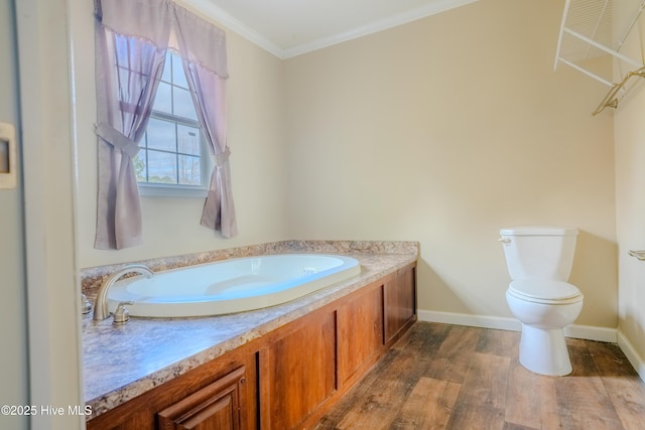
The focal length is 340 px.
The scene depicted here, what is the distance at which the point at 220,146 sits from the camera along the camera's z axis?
2592 millimetres

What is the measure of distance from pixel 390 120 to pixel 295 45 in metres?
1.24

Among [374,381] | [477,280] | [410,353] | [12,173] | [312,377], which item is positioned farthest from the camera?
[477,280]

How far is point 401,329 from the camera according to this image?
2467mm

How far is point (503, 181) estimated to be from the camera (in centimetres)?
250

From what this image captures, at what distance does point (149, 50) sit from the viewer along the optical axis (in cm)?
209

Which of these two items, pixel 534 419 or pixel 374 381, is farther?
pixel 374 381

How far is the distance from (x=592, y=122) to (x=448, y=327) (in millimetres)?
1741

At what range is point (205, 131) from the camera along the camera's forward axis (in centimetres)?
252

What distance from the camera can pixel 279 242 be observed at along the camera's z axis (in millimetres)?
3281

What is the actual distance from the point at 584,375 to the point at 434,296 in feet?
3.53

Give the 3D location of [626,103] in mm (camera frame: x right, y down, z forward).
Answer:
(1754, -646, 1945)

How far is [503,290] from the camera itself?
2.51m

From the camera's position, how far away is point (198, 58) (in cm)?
244

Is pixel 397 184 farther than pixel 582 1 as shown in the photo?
Yes

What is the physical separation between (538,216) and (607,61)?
107 cm

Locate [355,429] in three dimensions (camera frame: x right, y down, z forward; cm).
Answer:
(14, 92, 144)

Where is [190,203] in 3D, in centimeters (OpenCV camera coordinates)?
(-95, -8, 245)

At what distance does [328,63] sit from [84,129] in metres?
2.15

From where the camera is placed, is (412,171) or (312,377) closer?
(312,377)

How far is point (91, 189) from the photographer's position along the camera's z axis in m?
1.87

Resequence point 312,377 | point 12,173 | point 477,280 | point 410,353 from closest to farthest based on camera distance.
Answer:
point 12,173 < point 312,377 < point 410,353 < point 477,280

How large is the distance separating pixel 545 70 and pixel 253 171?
2357mm
